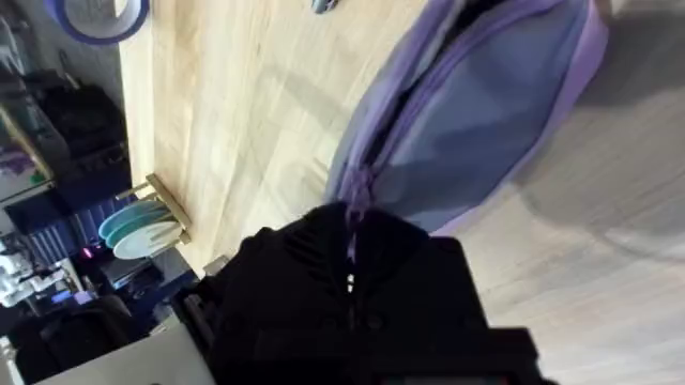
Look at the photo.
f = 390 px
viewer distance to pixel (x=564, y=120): 20.9 centimeters
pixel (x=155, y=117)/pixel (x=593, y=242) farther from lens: pixel (x=155, y=117)
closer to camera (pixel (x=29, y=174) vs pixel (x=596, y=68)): pixel (x=596, y=68)
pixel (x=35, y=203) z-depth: 337.2 centimeters
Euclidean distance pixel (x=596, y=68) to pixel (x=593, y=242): 10.3 centimeters
